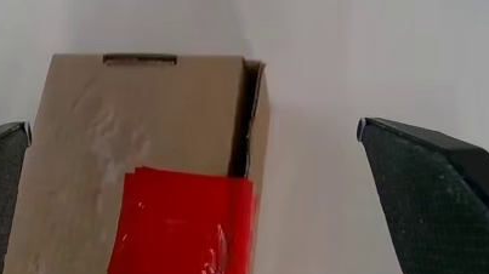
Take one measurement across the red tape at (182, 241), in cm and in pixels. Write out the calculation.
Physical size: about 4.6 cm
Opposite edges: (118, 228), (249, 255)
Apparent size = sqrt((249 - 118)^2 + (255 - 228)^2) = 134 px
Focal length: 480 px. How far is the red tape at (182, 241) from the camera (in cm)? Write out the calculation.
Depth = focal length * physical size / apparent size = 480 * 4.6 / 134 = 16.5 cm
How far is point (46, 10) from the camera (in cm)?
29.8
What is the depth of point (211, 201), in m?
0.16
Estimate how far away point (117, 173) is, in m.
0.18
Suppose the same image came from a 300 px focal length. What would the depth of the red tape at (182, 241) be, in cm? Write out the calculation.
Depth = focal length * physical size / apparent size = 300 * 4.6 / 134 = 10.3 cm
